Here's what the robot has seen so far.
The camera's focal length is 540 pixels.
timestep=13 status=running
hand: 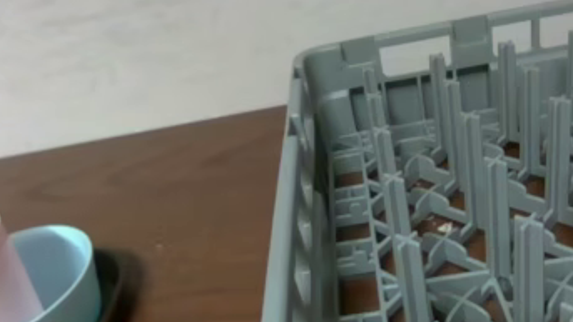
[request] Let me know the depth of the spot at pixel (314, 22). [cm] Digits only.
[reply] 57.9
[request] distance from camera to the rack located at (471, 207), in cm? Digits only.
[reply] 34.5
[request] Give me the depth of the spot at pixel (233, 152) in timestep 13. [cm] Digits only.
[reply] 54.7
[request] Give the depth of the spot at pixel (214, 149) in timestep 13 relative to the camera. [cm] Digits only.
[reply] 56.4
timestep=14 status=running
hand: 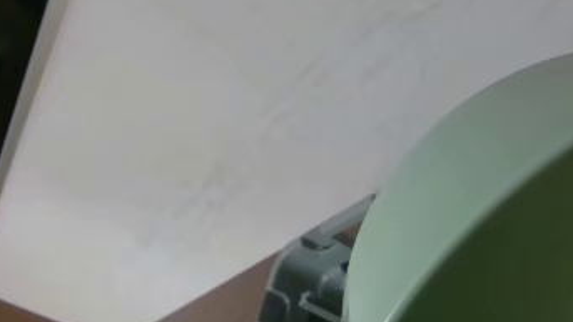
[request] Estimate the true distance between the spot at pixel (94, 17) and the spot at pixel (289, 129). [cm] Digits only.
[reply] 20.4
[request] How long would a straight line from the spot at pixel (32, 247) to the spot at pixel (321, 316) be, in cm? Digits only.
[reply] 70.6
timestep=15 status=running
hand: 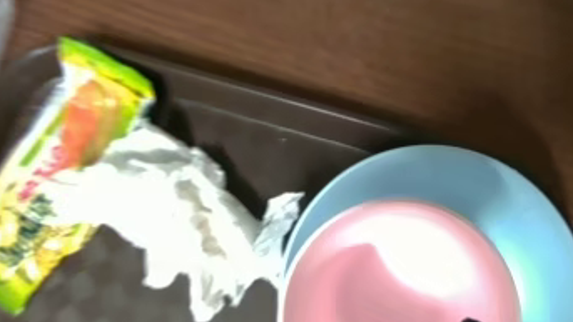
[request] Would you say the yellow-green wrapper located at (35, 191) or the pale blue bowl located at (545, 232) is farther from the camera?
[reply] yellow-green wrapper
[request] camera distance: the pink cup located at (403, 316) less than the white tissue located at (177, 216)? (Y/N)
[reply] Y
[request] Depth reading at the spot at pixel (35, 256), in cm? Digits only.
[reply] 26.8
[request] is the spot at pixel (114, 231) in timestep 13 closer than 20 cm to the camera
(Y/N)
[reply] N
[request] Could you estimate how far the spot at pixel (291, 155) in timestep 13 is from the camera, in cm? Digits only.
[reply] 29.4
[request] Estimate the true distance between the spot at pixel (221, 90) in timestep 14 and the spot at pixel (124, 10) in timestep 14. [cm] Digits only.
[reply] 10.9
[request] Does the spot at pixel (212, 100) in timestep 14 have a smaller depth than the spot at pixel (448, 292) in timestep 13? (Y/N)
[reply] N
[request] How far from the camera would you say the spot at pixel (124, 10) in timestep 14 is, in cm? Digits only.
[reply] 48.2
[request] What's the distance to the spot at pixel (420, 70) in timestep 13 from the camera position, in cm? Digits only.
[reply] 46.7
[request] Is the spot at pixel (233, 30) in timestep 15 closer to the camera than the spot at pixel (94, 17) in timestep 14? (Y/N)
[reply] Y
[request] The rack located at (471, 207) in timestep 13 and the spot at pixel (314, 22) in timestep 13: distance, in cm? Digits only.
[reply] 30.8
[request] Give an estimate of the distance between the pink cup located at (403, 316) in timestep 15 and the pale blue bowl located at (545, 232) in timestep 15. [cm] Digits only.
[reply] 7.0
